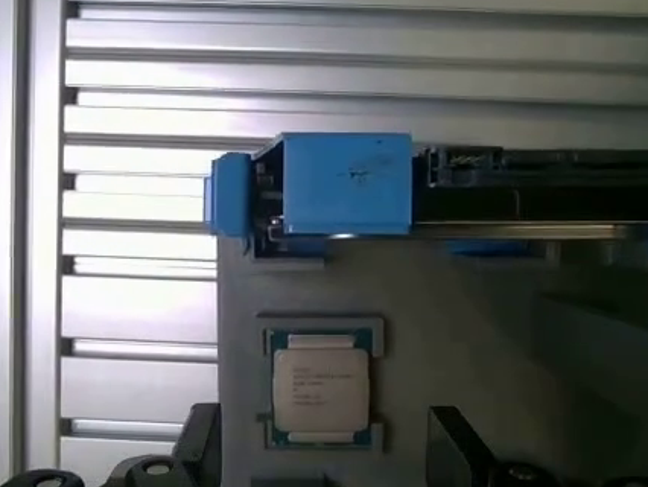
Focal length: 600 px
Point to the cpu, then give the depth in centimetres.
x=320, y=387, 26.3 cm
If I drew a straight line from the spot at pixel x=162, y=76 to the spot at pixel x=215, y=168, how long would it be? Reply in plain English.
Measured in 3D, the distance from the spot at pixel x=162, y=76 to the spot at pixel x=215, y=168 is 18.0 cm.
